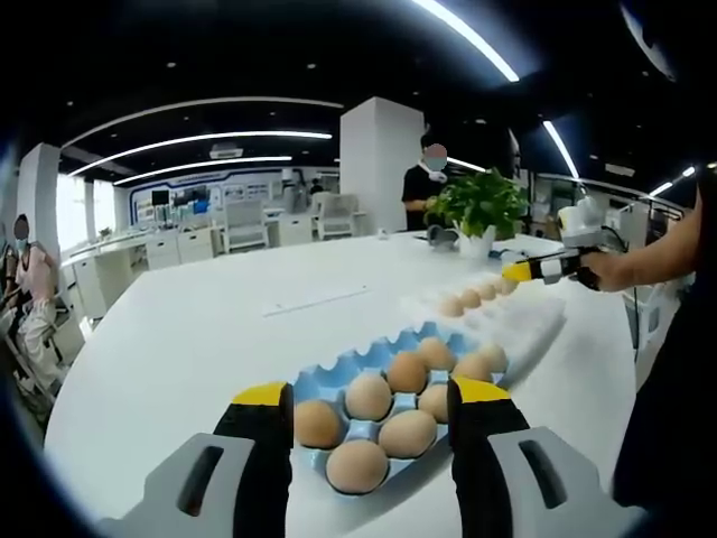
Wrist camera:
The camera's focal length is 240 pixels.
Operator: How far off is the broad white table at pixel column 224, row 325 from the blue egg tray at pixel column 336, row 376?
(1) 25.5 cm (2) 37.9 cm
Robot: 1
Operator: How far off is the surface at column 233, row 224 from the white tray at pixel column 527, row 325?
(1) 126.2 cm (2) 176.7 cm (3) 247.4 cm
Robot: 3
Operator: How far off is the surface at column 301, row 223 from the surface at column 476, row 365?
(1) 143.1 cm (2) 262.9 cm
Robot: 2
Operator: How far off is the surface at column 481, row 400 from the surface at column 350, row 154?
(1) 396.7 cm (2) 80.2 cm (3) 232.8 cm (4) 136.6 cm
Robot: 1
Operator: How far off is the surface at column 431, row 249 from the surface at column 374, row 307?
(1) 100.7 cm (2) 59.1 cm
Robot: 2
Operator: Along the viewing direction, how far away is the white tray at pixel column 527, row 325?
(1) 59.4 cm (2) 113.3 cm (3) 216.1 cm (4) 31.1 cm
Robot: 4
